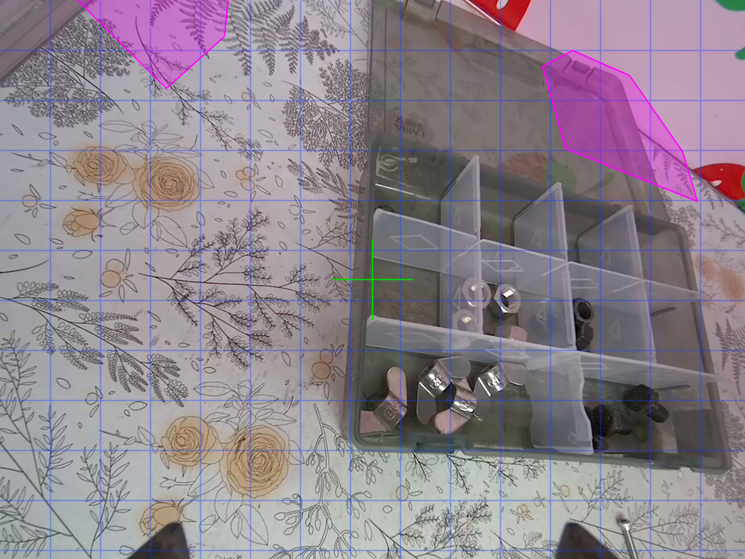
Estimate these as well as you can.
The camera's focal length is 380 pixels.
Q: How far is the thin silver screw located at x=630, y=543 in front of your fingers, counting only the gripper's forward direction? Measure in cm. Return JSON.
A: {"result_cm": 12.6}
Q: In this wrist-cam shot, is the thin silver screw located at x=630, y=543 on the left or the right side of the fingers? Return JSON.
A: {"result": "right"}
